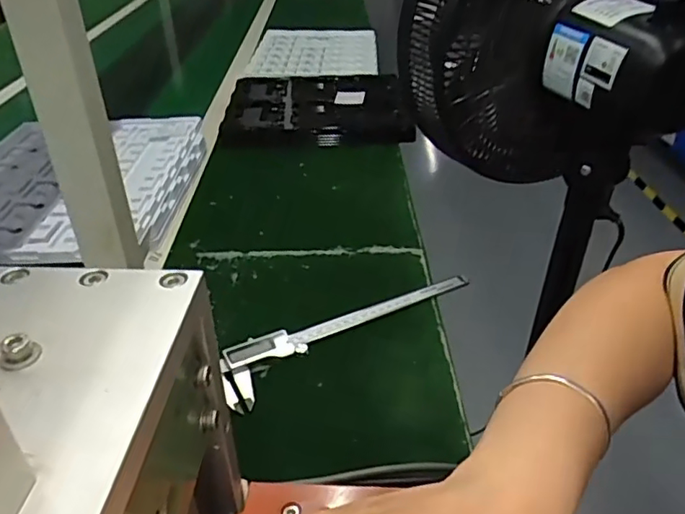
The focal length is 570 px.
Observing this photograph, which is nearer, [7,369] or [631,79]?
[7,369]

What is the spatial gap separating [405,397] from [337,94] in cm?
66.8

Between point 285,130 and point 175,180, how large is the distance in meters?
0.230

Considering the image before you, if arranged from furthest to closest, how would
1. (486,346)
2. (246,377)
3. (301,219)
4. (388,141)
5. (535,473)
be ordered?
(486,346) → (388,141) → (301,219) → (246,377) → (535,473)

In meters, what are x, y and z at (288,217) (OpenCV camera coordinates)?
(-0.066, -0.049, 0.705)

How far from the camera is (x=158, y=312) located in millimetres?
192

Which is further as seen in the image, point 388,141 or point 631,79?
point 388,141

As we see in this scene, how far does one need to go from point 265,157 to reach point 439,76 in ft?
1.145

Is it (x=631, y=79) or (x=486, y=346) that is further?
(x=486, y=346)

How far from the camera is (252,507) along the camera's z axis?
278mm

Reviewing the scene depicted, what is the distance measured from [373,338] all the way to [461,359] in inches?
28.91

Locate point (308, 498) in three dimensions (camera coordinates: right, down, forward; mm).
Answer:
(-17, 119, 282)

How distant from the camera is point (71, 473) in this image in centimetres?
14.5

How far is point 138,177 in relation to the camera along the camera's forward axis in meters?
0.722

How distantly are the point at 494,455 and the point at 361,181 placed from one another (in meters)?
0.578

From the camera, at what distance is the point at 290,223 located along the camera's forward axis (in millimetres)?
696

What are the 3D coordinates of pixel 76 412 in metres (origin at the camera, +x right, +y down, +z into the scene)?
(-0.074, 0.043, 0.158)

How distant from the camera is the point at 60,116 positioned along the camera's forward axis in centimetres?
44.9

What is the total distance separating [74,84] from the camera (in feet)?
1.441

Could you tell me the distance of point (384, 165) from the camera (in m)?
0.833

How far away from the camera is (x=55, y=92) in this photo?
44.1 centimetres

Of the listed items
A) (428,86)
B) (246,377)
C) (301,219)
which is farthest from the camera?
(301,219)

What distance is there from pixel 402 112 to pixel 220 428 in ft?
2.623
